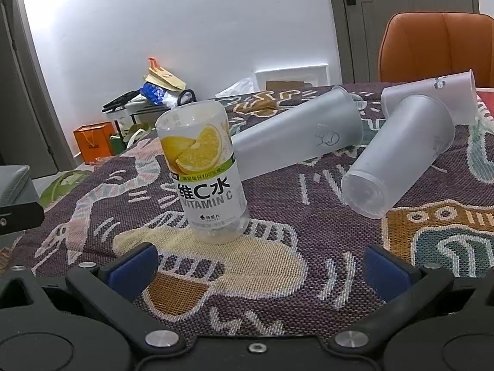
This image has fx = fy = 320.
Does the lemon bottle fit in 10 cm of space side to side? Write 1 for yes and 0 for no.
Answer: 1
Sanity check: how long is the lemon bottle really (centimetres)? Leave out the unit.
Answer: 13.7
Along the viewing direction, how far away is the patterned woven cloth at column 292, row 276 (centimetres)? Leave out the unit.
Answer: 25.9
